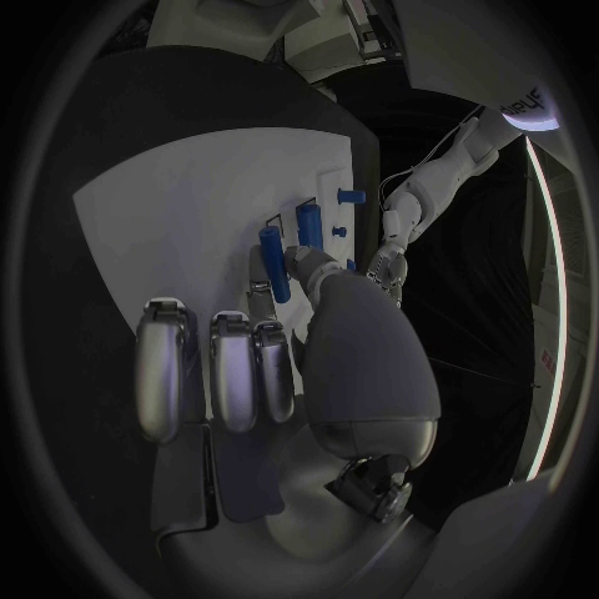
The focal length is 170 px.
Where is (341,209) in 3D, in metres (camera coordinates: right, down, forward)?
(0.081, -0.127, 0.273)

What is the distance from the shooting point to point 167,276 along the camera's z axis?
3.51 inches

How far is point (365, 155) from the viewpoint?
0.358 metres

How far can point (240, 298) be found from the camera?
0.140 metres

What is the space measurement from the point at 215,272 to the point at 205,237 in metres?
0.022

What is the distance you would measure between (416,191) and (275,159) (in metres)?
0.380

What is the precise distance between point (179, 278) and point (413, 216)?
44.4 centimetres

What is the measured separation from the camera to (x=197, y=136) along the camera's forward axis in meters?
0.085

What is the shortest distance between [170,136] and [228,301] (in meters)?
0.108

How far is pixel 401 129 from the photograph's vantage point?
0.711 m

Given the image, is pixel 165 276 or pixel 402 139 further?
pixel 402 139

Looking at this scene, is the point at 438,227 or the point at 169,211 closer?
the point at 169,211

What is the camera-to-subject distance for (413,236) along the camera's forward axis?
0.353m

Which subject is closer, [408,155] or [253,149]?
[253,149]

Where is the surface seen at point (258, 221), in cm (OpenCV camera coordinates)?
(-3.2, -5.6, 14.3)

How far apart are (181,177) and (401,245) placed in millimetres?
409

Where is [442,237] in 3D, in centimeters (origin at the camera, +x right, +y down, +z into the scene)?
(74.3, -24.8, 63.3)

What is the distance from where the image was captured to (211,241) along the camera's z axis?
111mm

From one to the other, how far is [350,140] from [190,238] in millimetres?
341

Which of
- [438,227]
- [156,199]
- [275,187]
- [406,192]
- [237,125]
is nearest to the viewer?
[156,199]

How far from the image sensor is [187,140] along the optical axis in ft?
0.263

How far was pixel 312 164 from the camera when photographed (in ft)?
0.629

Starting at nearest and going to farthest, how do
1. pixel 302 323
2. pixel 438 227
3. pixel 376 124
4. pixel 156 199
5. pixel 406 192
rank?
1. pixel 156 199
2. pixel 302 323
3. pixel 406 192
4. pixel 438 227
5. pixel 376 124
